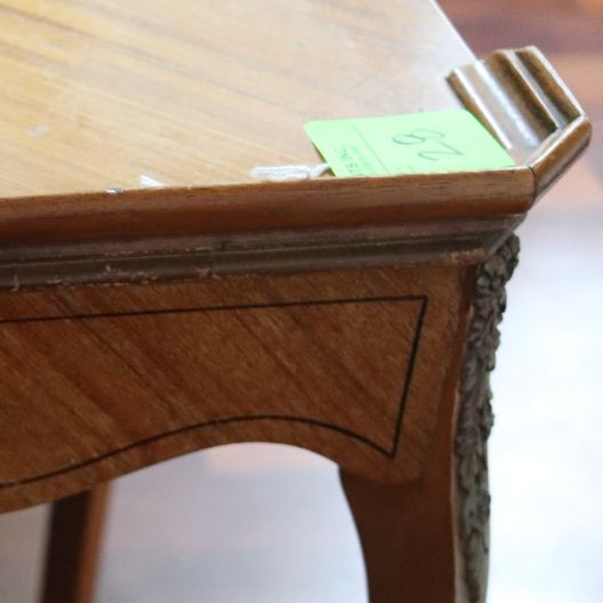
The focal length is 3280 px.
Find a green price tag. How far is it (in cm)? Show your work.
Location: (407, 144)
Edges: (310, 139), (505, 151)
Apparent size = sqrt((505 - 310)**2 + (151 - 139)**2) = 195 px
Real size ~ 6.4 cm
Distance from the camera = focal length * real size / apparent size = 3280 * 6.4 / 195 = 107.7 cm
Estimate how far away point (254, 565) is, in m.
1.832
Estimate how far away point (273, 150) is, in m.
1.087
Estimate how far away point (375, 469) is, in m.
1.125
